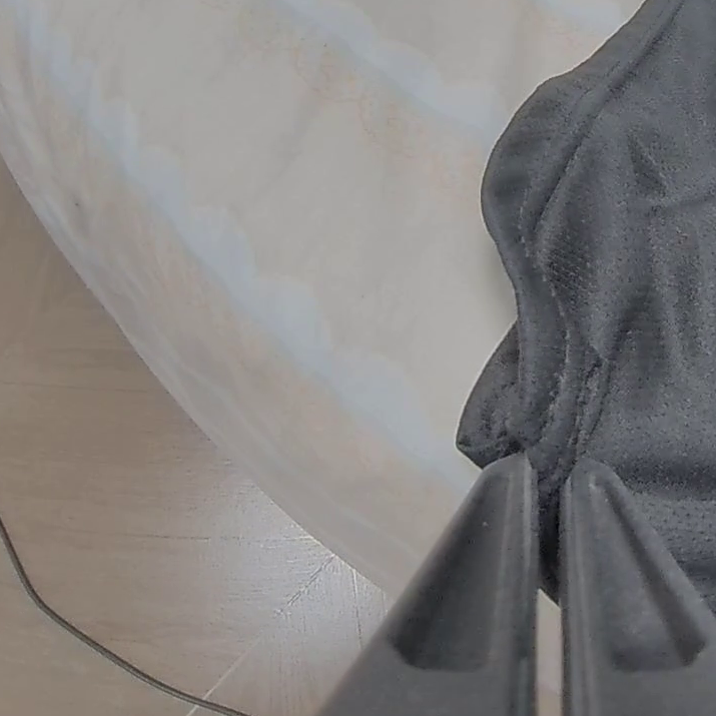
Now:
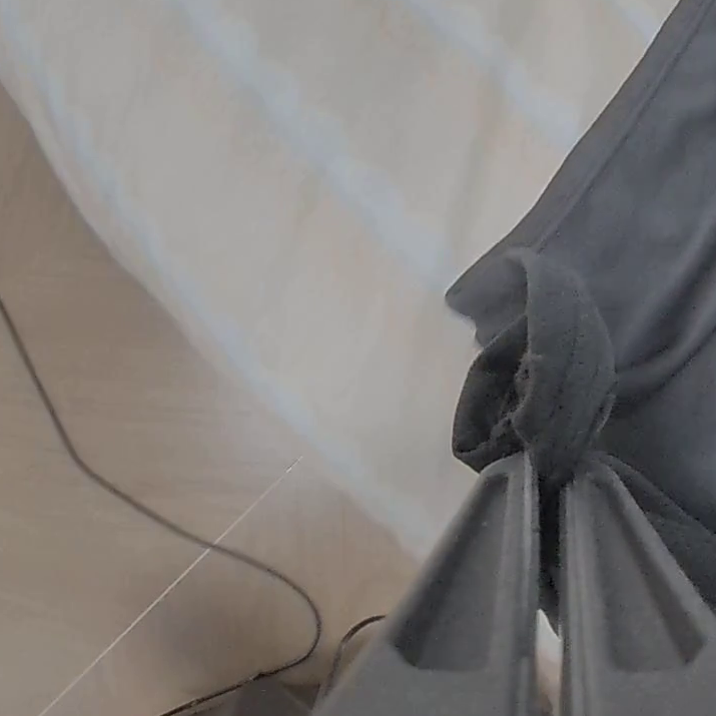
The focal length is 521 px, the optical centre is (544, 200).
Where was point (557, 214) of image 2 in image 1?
[620, 79]
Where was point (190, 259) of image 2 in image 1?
[170, 148]
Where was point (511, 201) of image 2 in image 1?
[564, 76]
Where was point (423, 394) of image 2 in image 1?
[490, 272]
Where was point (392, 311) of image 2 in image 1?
[437, 177]
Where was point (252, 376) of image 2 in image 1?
[237, 288]
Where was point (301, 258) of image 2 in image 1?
[316, 129]
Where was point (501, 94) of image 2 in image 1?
out of view
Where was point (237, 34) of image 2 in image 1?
out of view
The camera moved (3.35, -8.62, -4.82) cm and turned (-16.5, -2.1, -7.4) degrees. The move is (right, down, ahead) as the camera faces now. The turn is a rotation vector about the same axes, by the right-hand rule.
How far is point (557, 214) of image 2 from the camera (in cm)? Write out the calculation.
In image 1: (620, 79)
Lens distortion: small
Corrected for the turn = (620, 79) rotated by (16.5, 2.1, 7.4) degrees = (677, -83)
Shift in y = -83 - 214 = -297 px
Pixels from centre = -83 - 200 = -283 px
Depth = (focal length * move down - pixels from centre * move ahead) / shift = (521 * (-8.62) - (-283) * (-4.82)) / (-297) = (-4491.02 - 1364.06) / (-297) = -5855.08 / (-297) = 19.7 cm
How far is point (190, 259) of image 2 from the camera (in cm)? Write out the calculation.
In image 1: (170, 148)
Lens distortion: too large to triangulate
Depth by eye: about 16.9 cm
